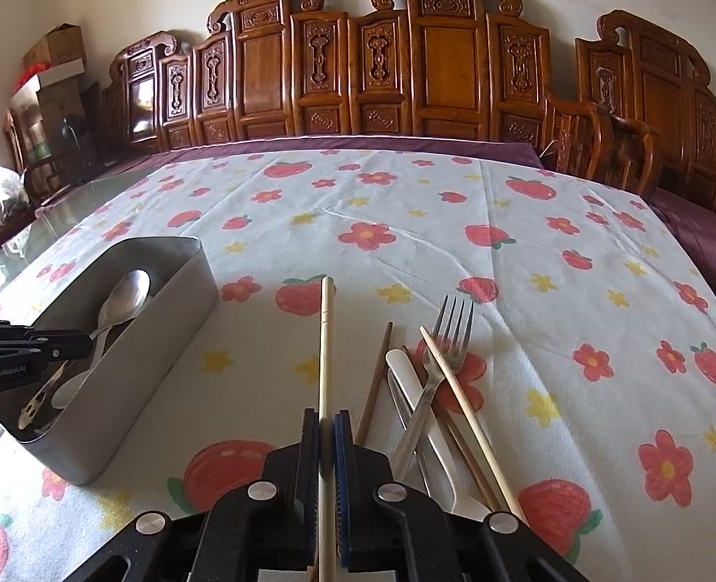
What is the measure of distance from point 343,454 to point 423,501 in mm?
29

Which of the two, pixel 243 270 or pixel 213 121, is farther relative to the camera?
pixel 213 121

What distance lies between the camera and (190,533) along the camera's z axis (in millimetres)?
62

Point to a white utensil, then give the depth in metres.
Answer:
(405, 378), 0.210 metres

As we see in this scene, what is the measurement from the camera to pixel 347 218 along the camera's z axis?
399mm

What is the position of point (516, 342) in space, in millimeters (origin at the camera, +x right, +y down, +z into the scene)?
(115, 34, 238)

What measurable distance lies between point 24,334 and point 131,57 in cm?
191.3

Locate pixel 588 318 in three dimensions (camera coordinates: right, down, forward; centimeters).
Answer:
(19.5, 1.7, 25.5)

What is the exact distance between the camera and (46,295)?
0.337 metres

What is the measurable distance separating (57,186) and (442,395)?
1977 mm

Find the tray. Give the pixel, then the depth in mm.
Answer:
(177, 290), 233 mm

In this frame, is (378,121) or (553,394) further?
(378,121)

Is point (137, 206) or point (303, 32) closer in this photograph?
point (137, 206)

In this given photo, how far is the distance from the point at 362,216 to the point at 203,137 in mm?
1345

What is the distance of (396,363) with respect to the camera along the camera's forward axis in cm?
22.0

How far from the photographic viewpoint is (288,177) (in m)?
0.531

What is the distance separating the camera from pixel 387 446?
182mm

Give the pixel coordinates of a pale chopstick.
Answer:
(326,337)

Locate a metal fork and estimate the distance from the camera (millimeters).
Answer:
(450, 350), 233 millimeters

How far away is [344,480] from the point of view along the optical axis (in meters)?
0.081

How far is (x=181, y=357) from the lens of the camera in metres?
0.242
